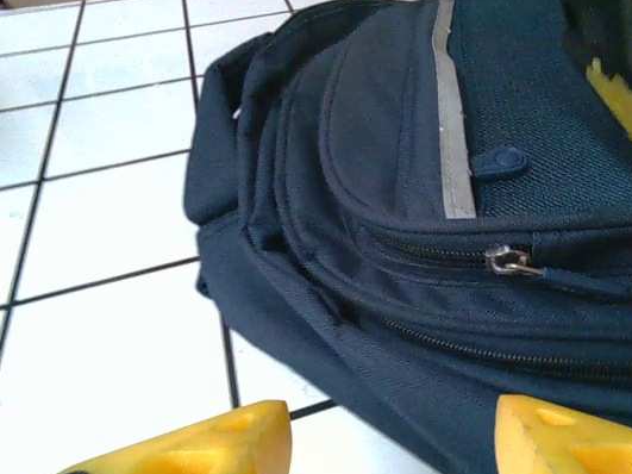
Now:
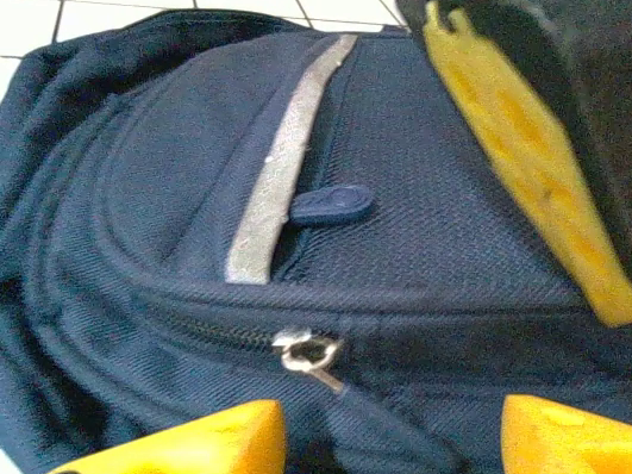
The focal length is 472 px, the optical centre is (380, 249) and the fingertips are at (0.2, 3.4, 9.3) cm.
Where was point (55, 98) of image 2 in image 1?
[251, 103]
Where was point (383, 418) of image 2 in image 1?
[577, 281]
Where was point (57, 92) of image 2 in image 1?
[251, 98]
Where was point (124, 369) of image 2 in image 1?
[368, 285]
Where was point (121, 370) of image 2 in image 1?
[367, 286]
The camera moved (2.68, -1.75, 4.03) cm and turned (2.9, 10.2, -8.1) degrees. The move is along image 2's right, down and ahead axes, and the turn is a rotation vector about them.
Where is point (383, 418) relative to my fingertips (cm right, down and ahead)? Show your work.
Same point in image 1: (577, 281)
Lens distortion: small
Corrected for the turn = (577, 281) rotated by (-2.9, -10.2, 8.1) degrees = (478, 323)
Disparity in x = 478 - 383 = 95 px
Pixels from centre = 478 - 380 = 98 px
Depth = (focal length · move right - pixels from centre · move ahead) / disparity = (472 · 2.68 - 98 · 4.03) / 95 = (1264.96 - 394.94) / 95 = 870.02 / 95 = 9.2 cm
Right of the camera = (x - centre x) · depth / focal length = (383 - 380) · 9.2 / 472 = 0.1 cm
Down from the camera = (y - centre y) · depth / focal length = (418 - 249) · 9.2 / 472 = 3.3 cm
Offset = (right, down, depth) - fingertips = (0.1, 3.3, 9.2) - (0.2, 3.4, 9.3) = (-0.1, -0.1, -0.1) cm
Would closing now pinch that exact spot? yes
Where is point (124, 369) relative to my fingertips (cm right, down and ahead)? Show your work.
Same point in image 1: (368, 285)
Lens distortion: small
Corrected for the turn = (368, 285) rotated by (-2.9, -10.2, 8.1) degrees = (276, 302)
Disparity in x = 276 - 124 = 152 px
Pixels from centre = 276 - 380 = -104 px
Depth = (focal length · move right - pixels from centre · move ahead) / disparity = (472 · 2.68 - (-104) · 4.03) / 152 = (1264.96 - (-419.12)) / 152 = 1684.08 / 152 = 11.1 cm
Right of the camera = (x - centre x) · depth / focal length = (124 - 380) · 11.1 / 472 = -6.0 cm
Down from the camera = (y - centre y) · depth / focal length = (369 - 249) · 11.1 / 472 = 2.8 cm
Offset = (right, down, depth) - fingertips = (-6.0, 2.8, 11.1) - (0.2, 3.4, 9.3) = (-6.2, -0.6, 1.8) cm
Would closing now pinch that exact spot? no
